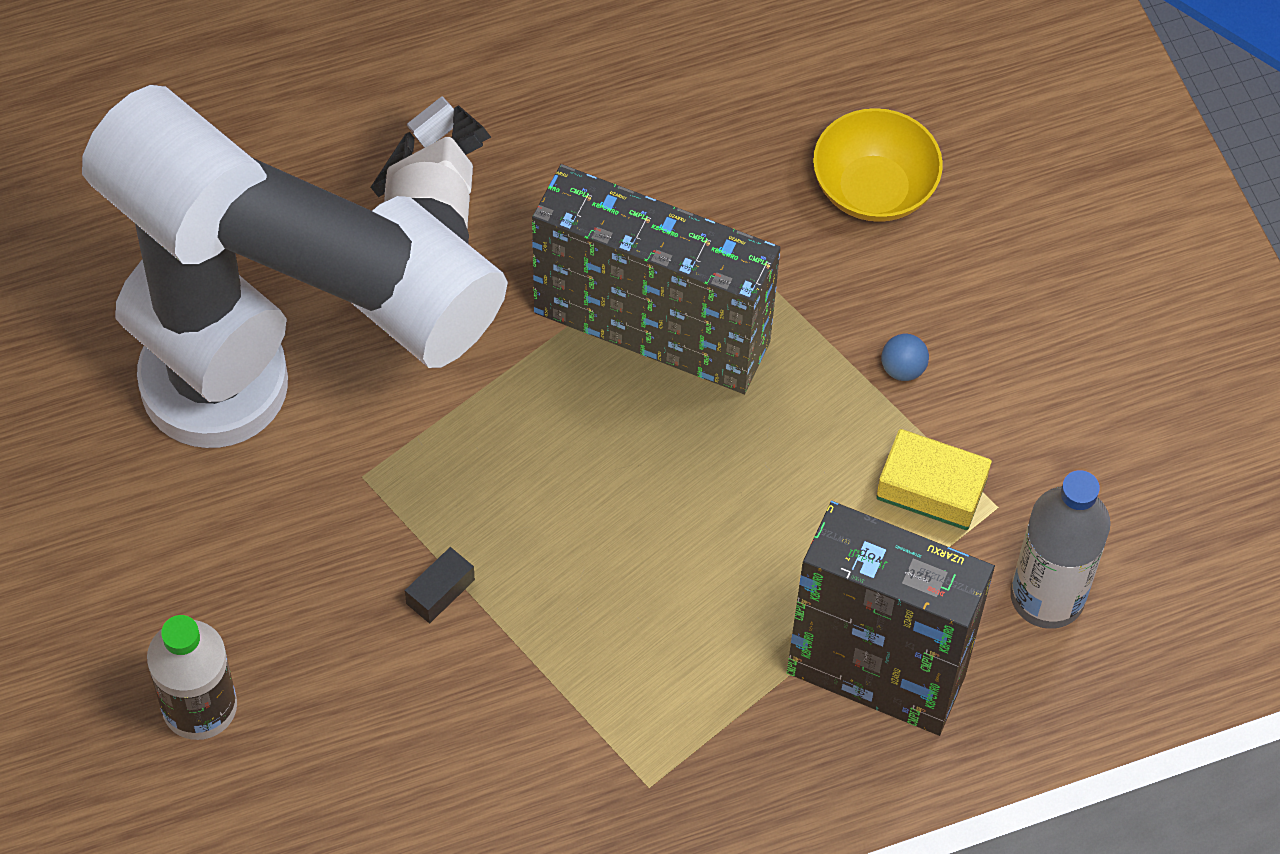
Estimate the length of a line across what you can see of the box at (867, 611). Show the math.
Actual size ≈ 14.9 cm
Edges: (799, 584), (971, 652)
Size in the image = √((971 - 799)² + (652 - 584)²) = 185 px
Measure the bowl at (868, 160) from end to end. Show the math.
Actual size ≈ 11.7 cm
Edges: (820, 136), (933, 192)
Size in the image = √((933 - 820)² + (192 - 136)²) = 126 px
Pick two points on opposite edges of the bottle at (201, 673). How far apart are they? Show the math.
Actual size ≈ 6.2 cm
Edges: (154, 686), (228, 667)
Size in the image = √((228 - 154)² + (686 - 667)²) = 76 px
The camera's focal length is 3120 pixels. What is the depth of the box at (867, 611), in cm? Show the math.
Distance from the camera = focal length · actual size / size in the image = 3120 · 14.9 / 185 = 251.3 cm
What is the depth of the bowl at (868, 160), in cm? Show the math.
Distance from the camera = focal length · actual size / size in the image = 3120 · 11.7 / 126 = 289.7 cm
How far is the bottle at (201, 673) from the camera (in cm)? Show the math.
Distance from the camera = focal length · actual size / size in the image = 3120 · 6.2 / 76 = 254.5 cm
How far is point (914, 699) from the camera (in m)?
2.622
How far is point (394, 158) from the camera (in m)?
2.805
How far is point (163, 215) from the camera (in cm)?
246.5
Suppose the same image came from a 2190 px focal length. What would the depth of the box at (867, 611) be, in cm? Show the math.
Distance from the camera = focal length · actual size / size in the image = 2190 · 14.9 / 185 = 176.4 cm
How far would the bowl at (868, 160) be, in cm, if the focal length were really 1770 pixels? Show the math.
Distance from the camera = focal length · actual size / size in the image = 1770 · 11.7 / 126 = 164.4 cm
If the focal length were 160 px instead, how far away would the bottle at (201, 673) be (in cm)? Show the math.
Distance from the camera = focal length · actual size / size in the image = 160 · 6.2 / 76 = 13.1 cm
